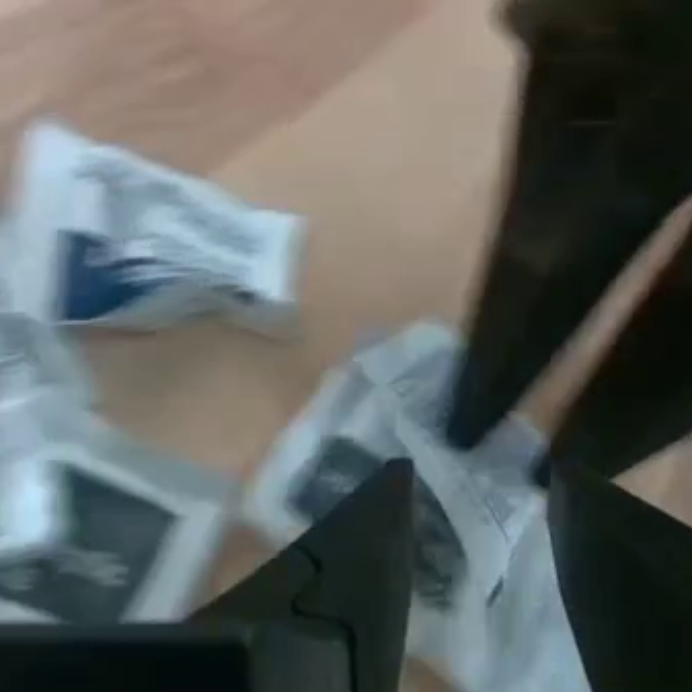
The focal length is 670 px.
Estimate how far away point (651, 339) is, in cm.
12.4
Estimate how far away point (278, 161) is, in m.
0.146
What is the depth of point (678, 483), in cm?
17.2
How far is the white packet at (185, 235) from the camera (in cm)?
12.0
